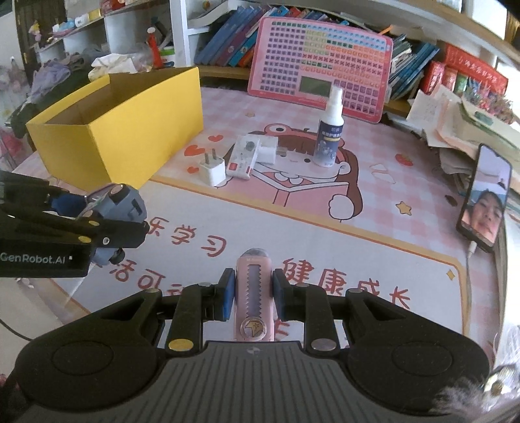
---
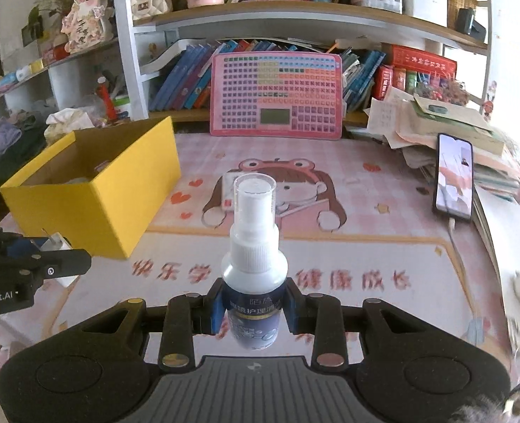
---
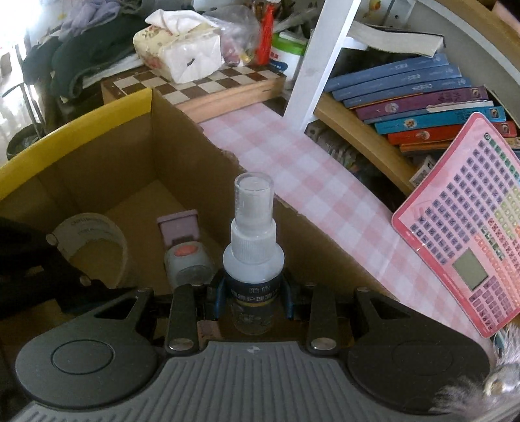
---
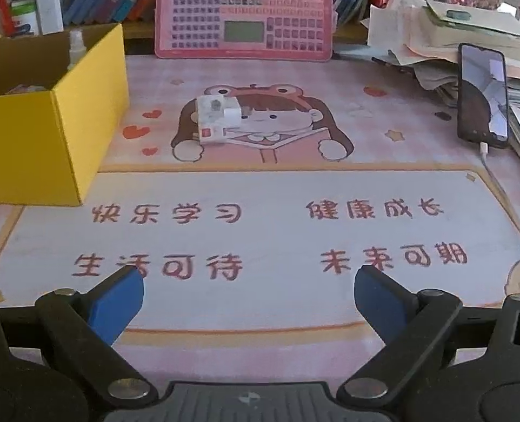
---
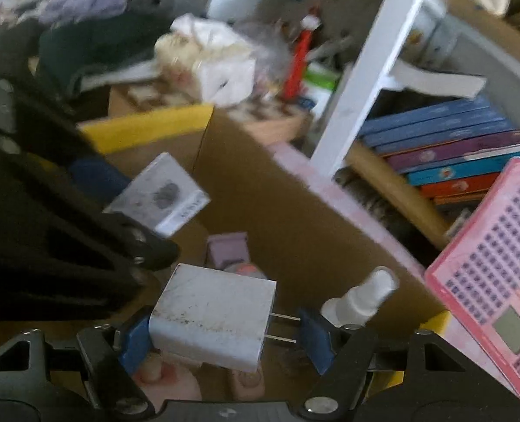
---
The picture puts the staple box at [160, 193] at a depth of 151 millimetres.
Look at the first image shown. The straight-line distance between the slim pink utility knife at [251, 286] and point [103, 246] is 93 millimetres.
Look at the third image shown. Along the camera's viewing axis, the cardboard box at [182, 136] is 169 millimetres out.
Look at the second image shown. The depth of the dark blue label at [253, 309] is 111 millimetres.
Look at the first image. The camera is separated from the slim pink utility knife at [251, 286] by 132 millimetres.
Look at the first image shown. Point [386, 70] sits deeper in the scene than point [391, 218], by 127 millimetres.
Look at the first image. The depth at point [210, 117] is 445 millimetres.
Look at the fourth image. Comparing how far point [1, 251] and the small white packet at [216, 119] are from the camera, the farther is the small white packet at [216, 119].
